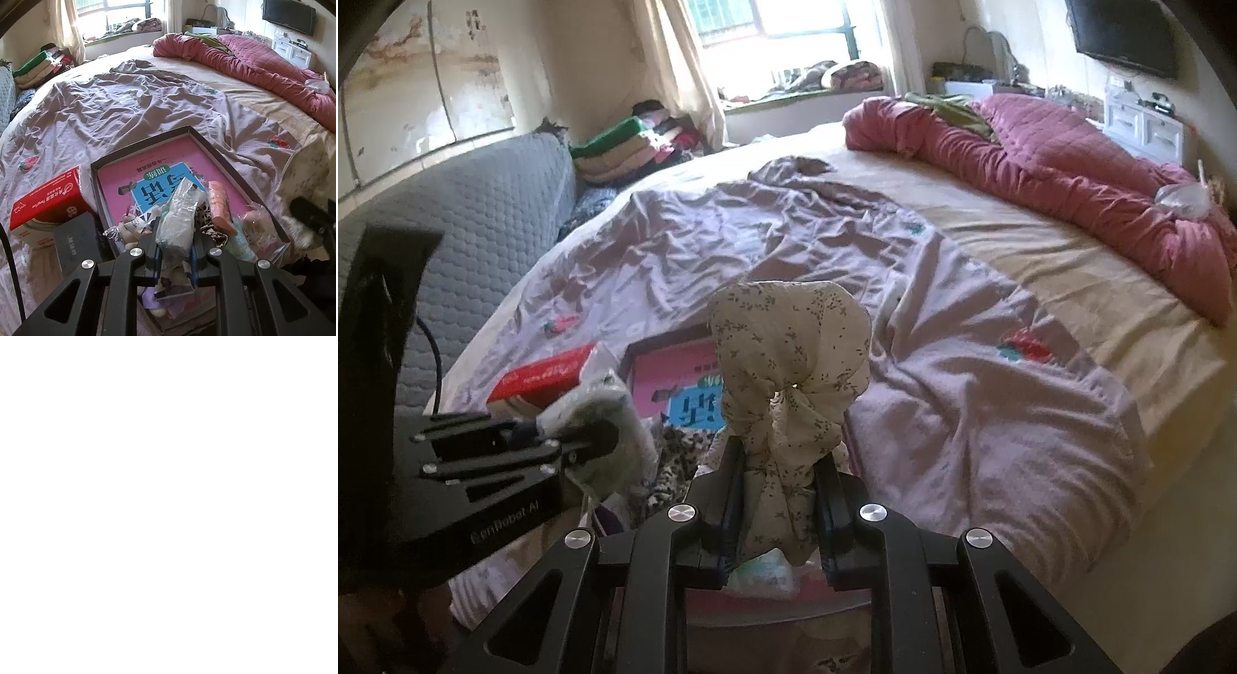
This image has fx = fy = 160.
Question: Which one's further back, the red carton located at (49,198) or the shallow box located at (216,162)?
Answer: shallow box

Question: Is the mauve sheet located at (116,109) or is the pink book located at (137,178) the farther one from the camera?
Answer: mauve sheet

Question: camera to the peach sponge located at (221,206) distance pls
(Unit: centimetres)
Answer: 18.2

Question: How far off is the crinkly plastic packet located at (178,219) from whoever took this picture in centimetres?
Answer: 9.2

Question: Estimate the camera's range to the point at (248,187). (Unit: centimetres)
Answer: 23.6

